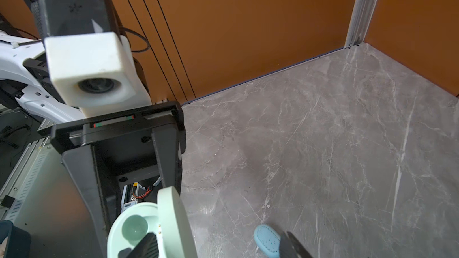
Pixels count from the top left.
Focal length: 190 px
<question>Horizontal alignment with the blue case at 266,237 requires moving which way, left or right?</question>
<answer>Right.</answer>
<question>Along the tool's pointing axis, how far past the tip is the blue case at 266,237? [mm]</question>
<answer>161 mm.</answer>
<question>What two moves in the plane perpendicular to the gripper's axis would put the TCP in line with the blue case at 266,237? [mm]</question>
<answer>Right by 90 mm, down by 222 mm.</answer>
